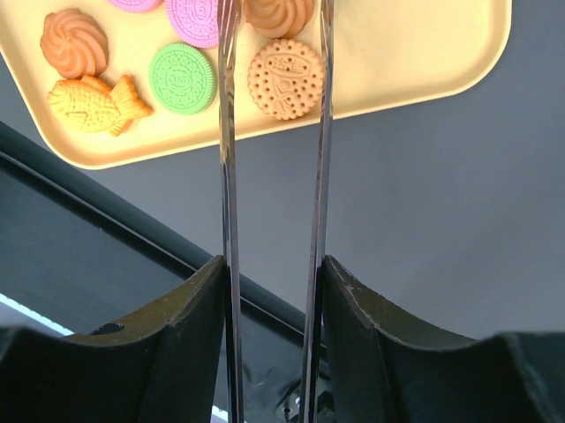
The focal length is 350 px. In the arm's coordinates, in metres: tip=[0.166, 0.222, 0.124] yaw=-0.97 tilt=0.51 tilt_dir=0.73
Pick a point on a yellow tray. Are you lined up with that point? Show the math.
Yellow tray: at (415, 53)
Going straight down, the gripper lands at: (287, 186)
Error right in the picture ≈ 0.079 m
Error up in the picture ≈ 0.092 m
Picture right, in the arm's axes = (cos(yaw), sin(yaw)) = (cos(-0.97), sin(-0.97)) = (0.565, -0.825)
Picture up, in the arm's axes = (-sin(yaw), cos(yaw)) = (0.825, 0.565)
Move = error right × picture right + error up × picture up = 0.079 × (0.565, -0.825) + 0.092 × (0.825, 0.565) = (0.121, -0.013) m
Target = tip + move = (0.166, 0.222) + (0.121, -0.013) = (0.287, 0.209) m
Distance to move = √(0.121² + (-0.013)²) = 0.122 m
Lined up (within 0.02 m)? 0.122 ≥ 0.02, so no
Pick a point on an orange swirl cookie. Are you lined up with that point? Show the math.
Orange swirl cookie: at (278, 13)
Going straight down, the gripper lands at: (287, 186)
Error right in the picture ≈ -0.006 m
Error up in the picture ≈ 0.111 m
Picture right, in the arm's axes = (cos(yaw), sin(yaw)) = (cos(-0.97), sin(-0.97)) = (0.565, -0.825)
Picture up, in the arm's axes = (-sin(yaw), cos(yaw)) = (0.825, 0.565)
Move = error right × picture right + error up × picture up = -0.006 × (0.565, -0.825) + 0.111 × (0.825, 0.565) = (0.088, 0.068) m
Target = tip + move = (0.166, 0.222) + (0.088, 0.068) = (0.254, 0.290) m
Distance to move = √(0.088² + 0.068²) = 0.111 m
Lined up (within 0.02 m)? 0.111 ≥ 0.02, so no
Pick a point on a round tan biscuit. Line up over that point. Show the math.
Round tan biscuit: at (285, 77)
Going straight down, the gripper lands at: (287, 186)
Error right in the picture ≈ -0.001 m
Error up in the picture ≈ 0.076 m
Picture right, in the arm's axes = (cos(yaw), sin(yaw)) = (cos(-0.97), sin(-0.97)) = (0.565, -0.825)
Picture up, in the arm's axes = (-sin(yaw), cos(yaw)) = (0.825, 0.565)
Move = error right × picture right + error up × picture up = -0.001 × (0.565, -0.825) + 0.076 × (0.825, 0.565) = (0.062, 0.044) m
Target = tip + move = (0.166, 0.222) + (0.062, 0.044) = (0.228, 0.266) m
Distance to move = √(0.062² + 0.044²) = 0.076 m
Lined up already (within 0.02 m)? 0.076 ≥ 0.02, so no
